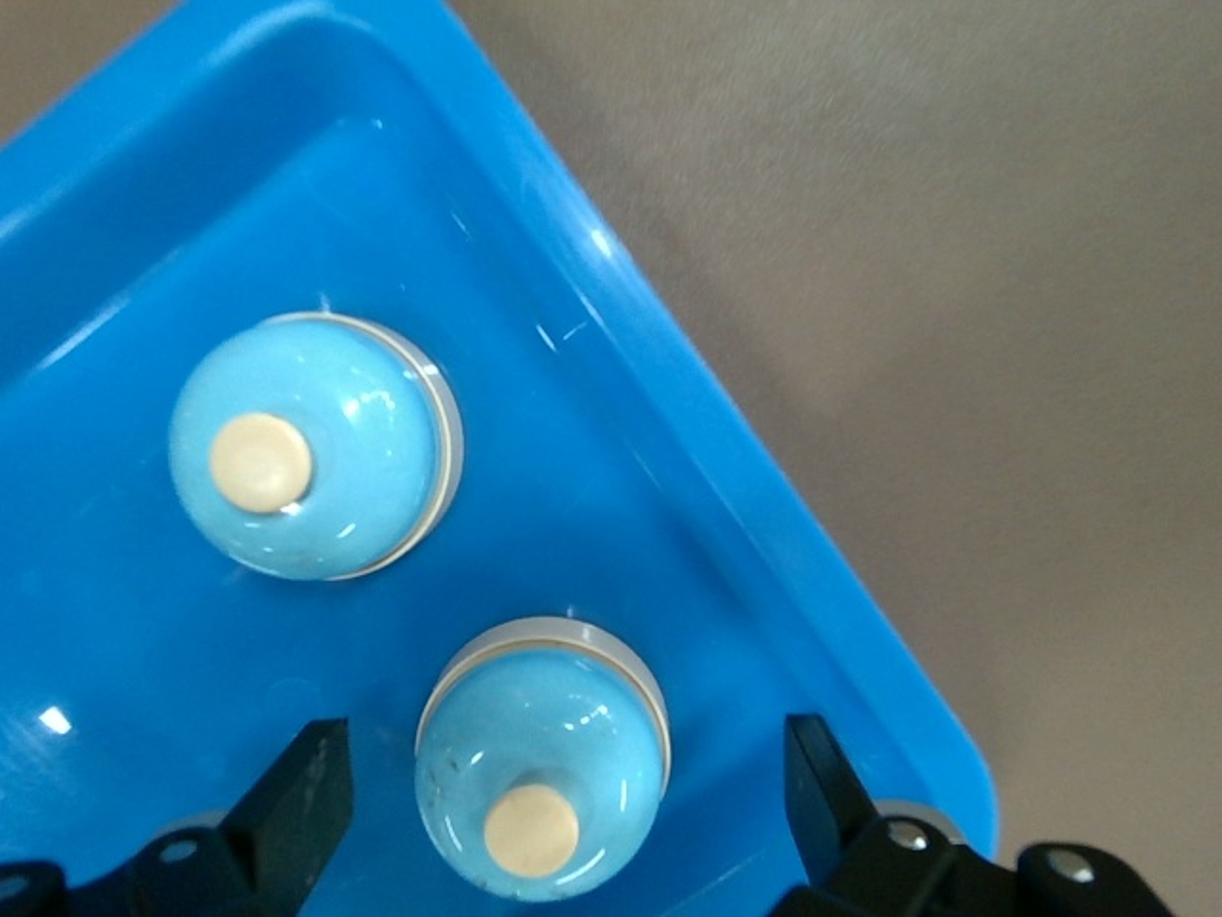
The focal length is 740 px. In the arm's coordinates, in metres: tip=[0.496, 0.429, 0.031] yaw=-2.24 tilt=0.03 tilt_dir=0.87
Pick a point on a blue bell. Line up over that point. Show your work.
Blue bell: at (545, 784)
Going straight down, the gripper lands at: (566, 730)
Offset right in the picture ≈ -0.004 m
Offset up in the picture ≈ -0.010 m
Picture right, in the arm's axes = (cos(yaw), sin(yaw)) = (cos(-2.24), sin(-2.24)) = (-0.620, -0.784)
Picture up, in the arm's axes = (-sin(yaw), cos(yaw)) = (0.784, -0.620)
Move = offset right * picture right + offset up * picture up = -0.004 * (-0.620, -0.784) + (-0.010) * (0.784, -0.620) = (-0.005, 0.009) m
Goal = tip + move = (0.496, 0.429) + (-0.005, 0.009) = (0.491, 0.438) m
Length of the move = sqrt((-0.005)^2 + 0.009^2) = 0.010 m
Lined up already (within 0.02 m)? 0.010 < 0.02, so yes
